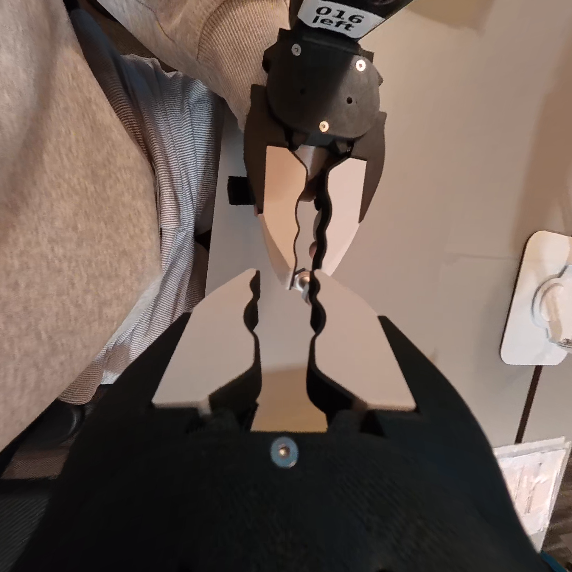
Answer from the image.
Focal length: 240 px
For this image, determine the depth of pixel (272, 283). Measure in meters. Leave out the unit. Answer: 0.292
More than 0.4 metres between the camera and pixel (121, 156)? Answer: no
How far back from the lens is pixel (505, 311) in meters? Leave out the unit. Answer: 0.396
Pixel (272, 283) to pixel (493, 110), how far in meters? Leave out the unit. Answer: 0.389
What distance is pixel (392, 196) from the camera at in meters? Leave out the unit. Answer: 0.315
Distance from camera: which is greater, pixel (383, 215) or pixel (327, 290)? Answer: pixel (383, 215)
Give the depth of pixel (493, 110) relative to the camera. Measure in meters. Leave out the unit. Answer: 0.333
